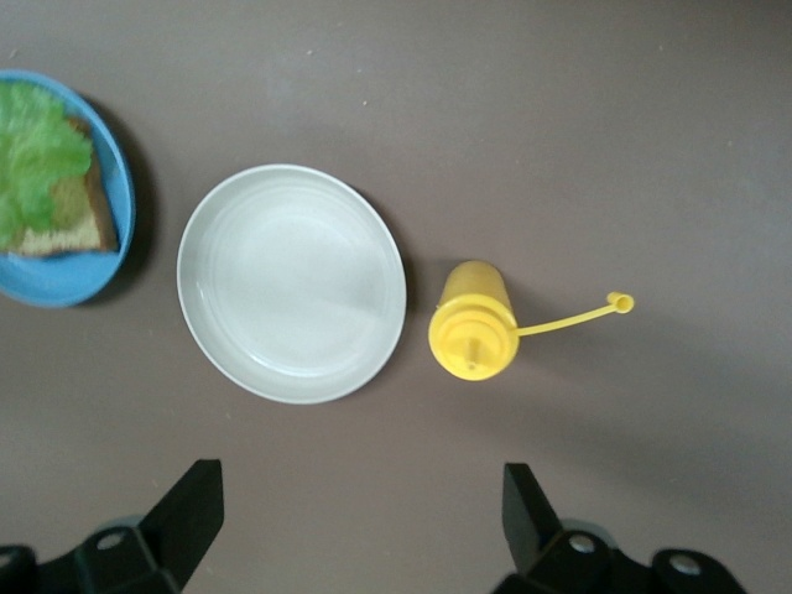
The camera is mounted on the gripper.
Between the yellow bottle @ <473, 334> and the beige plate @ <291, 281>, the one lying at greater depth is the beige plate.
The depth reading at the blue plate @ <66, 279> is eighteen inches.
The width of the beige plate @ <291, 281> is eight inches.
